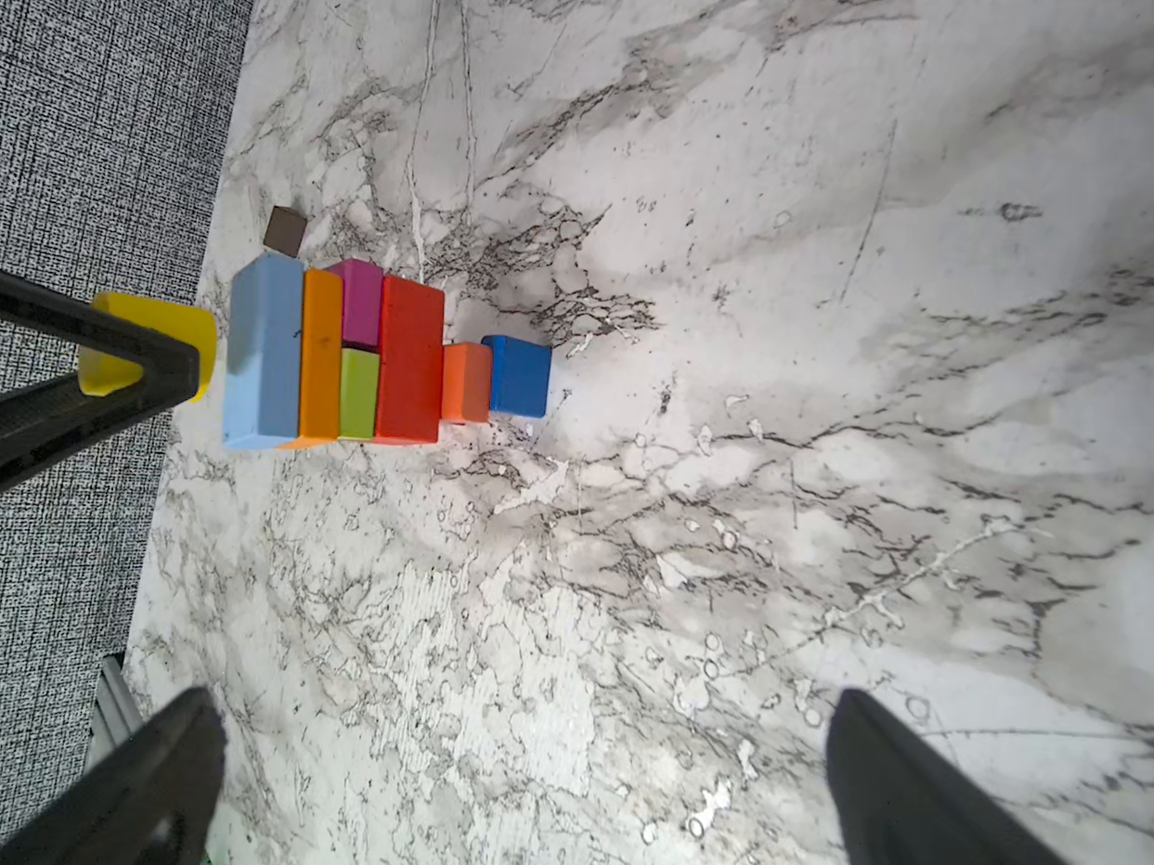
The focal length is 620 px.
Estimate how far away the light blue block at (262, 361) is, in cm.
19.8
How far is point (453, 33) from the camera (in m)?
0.369
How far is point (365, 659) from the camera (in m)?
0.341
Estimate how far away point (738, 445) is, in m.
0.212
